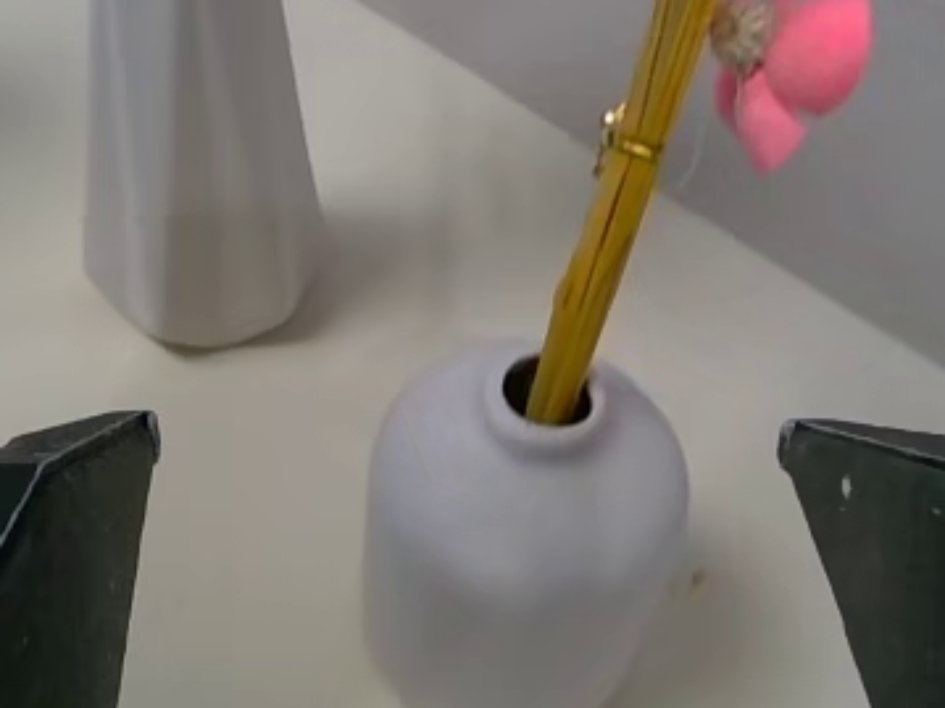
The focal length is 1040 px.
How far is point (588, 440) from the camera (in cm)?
21.0
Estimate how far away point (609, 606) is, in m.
0.21
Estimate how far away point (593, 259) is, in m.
0.20
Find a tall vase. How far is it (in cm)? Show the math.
Location: (204, 222)
Endpoints: (90, 99), (298, 104)
Span in the image = √((298 − 90)² + (104 − 99)²) = 208 px
Actual span ≈ 5.9 cm
Distance = focal length × actual span ÷ span in the image = 1040 × 5.9 ÷ 208 = 29.5 cm
